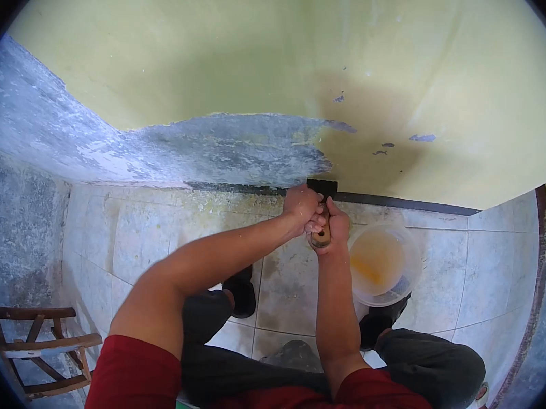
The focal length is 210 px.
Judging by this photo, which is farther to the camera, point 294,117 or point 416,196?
point 416,196

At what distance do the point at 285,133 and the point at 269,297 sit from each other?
1.730 feet

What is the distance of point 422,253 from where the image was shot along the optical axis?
0.564m

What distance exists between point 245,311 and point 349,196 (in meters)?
0.505

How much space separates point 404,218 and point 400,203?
0.180ft

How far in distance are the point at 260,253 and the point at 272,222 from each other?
0.056m

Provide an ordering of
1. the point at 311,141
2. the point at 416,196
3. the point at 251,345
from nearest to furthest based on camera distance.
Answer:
the point at 311,141 < the point at 416,196 < the point at 251,345

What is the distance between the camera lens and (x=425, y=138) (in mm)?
244

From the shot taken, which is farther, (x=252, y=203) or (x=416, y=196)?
(x=252, y=203)

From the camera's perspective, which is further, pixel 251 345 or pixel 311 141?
pixel 251 345

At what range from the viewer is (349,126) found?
0.271m

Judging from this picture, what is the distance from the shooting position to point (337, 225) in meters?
0.371

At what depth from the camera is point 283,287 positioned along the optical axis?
63.8 cm

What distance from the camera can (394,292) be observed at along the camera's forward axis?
0.445 metres

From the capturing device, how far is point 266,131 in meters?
0.319

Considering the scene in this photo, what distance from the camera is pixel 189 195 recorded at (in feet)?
2.545

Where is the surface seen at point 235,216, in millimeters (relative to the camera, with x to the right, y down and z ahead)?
(-131, 40, 724)

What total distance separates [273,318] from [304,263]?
8.52 inches

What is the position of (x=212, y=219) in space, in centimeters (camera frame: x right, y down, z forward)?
(-21.8, 5.2, 73.3)

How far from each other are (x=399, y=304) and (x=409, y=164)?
438 mm

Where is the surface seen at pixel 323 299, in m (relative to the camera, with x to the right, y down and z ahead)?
(0.095, 0.179, 0.356)

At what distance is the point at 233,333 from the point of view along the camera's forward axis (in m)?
0.623

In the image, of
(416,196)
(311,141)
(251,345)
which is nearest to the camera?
(311,141)
